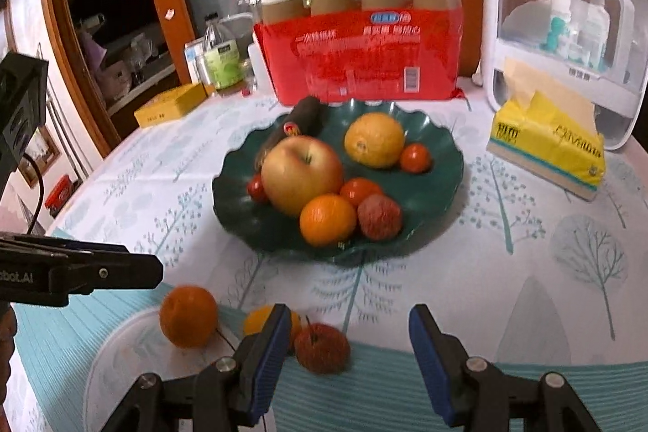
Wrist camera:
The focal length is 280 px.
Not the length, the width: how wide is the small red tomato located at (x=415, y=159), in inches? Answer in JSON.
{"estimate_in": 1.1}
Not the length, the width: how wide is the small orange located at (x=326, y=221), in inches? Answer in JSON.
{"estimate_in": 1.5}
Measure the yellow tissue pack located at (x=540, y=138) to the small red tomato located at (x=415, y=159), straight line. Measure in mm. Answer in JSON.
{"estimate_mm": 137}
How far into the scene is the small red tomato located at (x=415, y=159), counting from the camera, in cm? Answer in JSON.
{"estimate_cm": 24.0}
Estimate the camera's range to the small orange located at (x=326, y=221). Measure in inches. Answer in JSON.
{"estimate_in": 7.1}
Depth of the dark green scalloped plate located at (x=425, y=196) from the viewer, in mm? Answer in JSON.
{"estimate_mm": 226}
